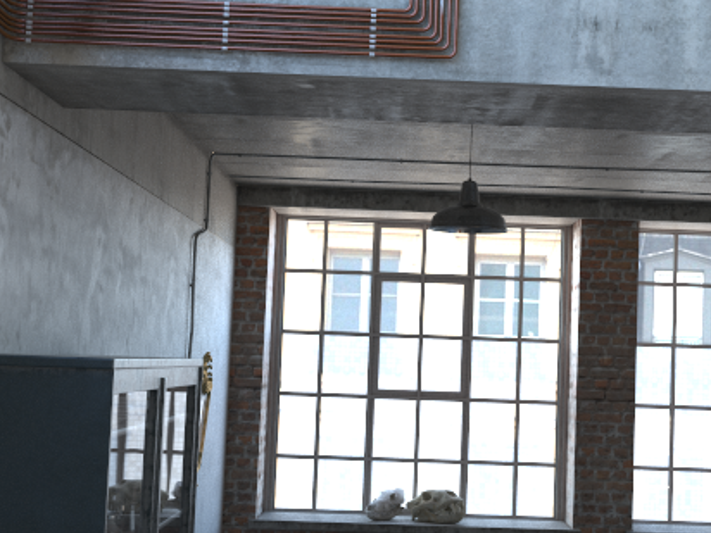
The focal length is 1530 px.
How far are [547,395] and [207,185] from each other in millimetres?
4571

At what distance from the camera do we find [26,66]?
6100 millimetres

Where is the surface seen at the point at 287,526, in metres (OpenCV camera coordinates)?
(-0.61, 2.36, 14.09)

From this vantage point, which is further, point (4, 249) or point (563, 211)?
point (563, 211)

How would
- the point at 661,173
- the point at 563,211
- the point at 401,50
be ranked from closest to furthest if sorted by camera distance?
the point at 401,50
the point at 661,173
the point at 563,211

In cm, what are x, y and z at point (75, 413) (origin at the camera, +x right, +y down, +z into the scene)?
(-97, 51, 541)

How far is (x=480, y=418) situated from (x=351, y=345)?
1449 millimetres

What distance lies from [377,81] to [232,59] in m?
0.58

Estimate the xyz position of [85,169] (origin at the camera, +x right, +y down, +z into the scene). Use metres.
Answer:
(-1.33, -0.48, 7.65)

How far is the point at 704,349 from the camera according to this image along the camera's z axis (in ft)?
49.0

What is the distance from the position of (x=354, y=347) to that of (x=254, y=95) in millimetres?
8643

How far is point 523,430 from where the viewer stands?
14.9 metres

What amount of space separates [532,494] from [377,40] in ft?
31.5

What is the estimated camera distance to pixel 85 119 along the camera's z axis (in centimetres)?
759

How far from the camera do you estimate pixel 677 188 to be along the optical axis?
13.2 metres

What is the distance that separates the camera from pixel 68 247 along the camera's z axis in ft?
24.1

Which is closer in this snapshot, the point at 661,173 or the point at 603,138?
the point at 603,138

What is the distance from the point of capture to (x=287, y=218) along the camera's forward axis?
15.1 meters

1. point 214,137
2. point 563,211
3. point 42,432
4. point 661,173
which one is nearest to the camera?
point 42,432

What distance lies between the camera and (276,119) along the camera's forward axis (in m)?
10.3

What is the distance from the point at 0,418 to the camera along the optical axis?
5.42 metres

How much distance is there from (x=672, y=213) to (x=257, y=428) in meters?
4.33
